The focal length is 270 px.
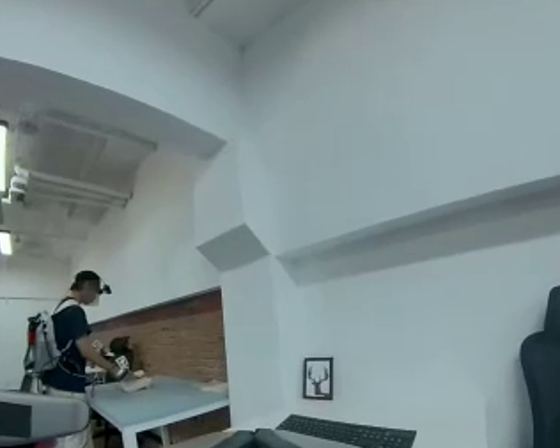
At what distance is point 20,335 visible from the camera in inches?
126.65

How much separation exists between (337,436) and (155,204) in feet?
7.78

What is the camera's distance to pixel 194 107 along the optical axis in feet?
4.35

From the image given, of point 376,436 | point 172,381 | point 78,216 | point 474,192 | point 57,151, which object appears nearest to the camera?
point 376,436

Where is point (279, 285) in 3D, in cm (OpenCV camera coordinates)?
(-0.3, 29.5, 125.9)

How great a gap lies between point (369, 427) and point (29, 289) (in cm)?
577.5

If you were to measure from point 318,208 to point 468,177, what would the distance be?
60.2cm

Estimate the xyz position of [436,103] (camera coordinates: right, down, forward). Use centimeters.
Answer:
(59.7, -48.9, 97.3)

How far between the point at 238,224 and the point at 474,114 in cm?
105.4

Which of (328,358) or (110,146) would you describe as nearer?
(328,358)

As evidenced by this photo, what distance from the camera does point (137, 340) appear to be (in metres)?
2.40

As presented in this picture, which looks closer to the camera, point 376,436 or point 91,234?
point 376,436

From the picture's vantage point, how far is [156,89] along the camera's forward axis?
117.8 centimetres

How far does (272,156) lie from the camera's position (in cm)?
145.0

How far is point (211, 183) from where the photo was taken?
1.47 metres

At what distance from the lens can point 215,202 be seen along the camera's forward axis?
1407mm

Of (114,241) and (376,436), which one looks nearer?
(376,436)

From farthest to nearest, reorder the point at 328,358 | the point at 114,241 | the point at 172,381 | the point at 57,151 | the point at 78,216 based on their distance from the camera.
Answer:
the point at 78,216
the point at 114,241
the point at 57,151
the point at 172,381
the point at 328,358

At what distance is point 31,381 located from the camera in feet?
3.47

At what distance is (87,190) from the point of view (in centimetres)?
258.4

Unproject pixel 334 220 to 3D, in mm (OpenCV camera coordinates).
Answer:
(227, -19, 1138)

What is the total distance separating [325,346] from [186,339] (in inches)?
48.67

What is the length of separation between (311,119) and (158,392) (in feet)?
6.05
